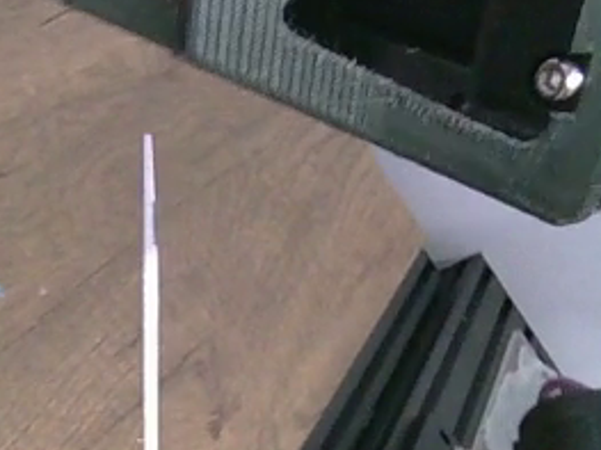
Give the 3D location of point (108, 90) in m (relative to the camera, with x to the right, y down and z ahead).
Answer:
(-0.100, -0.070, 0.466)

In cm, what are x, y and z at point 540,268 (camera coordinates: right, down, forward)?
(18.1, 3.5, 72.8)

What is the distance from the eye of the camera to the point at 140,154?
462 millimetres

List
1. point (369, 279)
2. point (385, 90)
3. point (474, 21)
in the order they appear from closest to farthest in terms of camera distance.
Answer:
1. point (385, 90)
2. point (474, 21)
3. point (369, 279)

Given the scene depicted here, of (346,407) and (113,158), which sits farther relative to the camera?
(346,407)

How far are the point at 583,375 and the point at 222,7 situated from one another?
68.1 cm

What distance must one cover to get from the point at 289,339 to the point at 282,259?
52 mm

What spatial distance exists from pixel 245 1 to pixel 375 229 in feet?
1.651

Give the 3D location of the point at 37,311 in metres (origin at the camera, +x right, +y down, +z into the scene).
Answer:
(-0.108, 0.035, 0.358)

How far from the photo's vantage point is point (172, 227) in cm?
45.5

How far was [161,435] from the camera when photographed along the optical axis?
38.1 centimetres

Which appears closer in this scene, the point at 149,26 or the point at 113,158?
the point at 149,26

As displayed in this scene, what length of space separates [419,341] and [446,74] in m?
0.437

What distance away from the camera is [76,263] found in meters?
0.388

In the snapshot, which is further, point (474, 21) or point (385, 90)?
point (474, 21)

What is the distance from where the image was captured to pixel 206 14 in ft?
0.418

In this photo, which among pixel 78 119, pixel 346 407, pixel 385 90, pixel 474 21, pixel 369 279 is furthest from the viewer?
pixel 369 279

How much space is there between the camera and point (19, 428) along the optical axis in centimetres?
32.3

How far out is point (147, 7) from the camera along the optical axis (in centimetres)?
18.6

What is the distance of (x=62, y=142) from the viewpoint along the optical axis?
1.373 feet

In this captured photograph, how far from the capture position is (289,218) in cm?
54.8

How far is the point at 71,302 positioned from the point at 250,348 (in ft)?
0.374

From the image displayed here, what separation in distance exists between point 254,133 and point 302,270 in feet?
0.302
